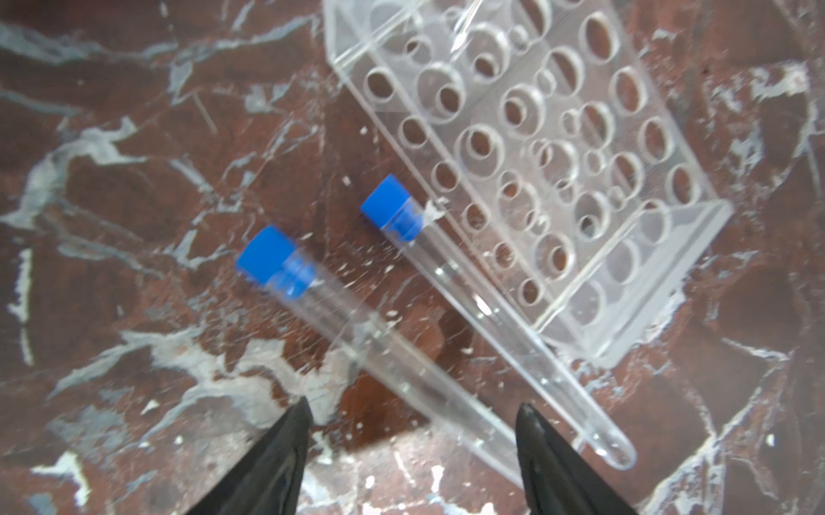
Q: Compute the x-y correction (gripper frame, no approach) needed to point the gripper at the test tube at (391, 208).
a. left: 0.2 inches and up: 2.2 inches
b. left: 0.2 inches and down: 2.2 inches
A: a
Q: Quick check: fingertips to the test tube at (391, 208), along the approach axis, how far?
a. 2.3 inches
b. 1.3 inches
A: b
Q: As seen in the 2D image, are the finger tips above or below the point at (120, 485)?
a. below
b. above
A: b
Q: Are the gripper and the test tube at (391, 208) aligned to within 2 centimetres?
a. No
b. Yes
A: a
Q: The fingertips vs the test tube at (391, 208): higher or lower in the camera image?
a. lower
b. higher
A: a
